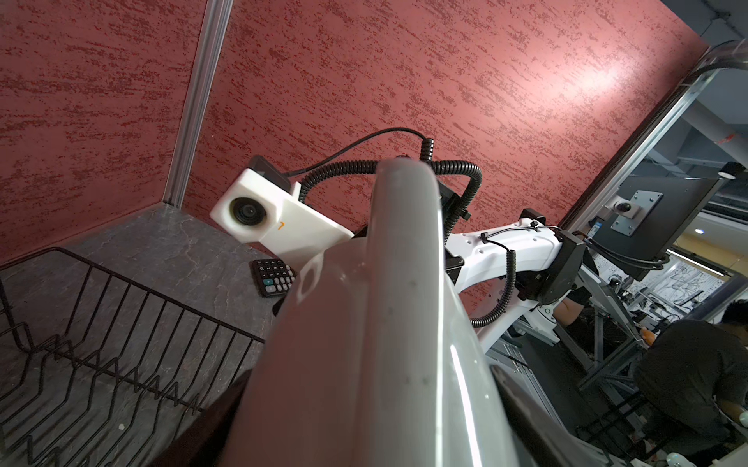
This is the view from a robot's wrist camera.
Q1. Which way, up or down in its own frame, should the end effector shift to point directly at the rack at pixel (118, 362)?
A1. Down.

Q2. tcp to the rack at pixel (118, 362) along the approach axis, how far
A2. About 18.8 cm.

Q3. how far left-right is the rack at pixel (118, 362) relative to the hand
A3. Left 34.2 cm.

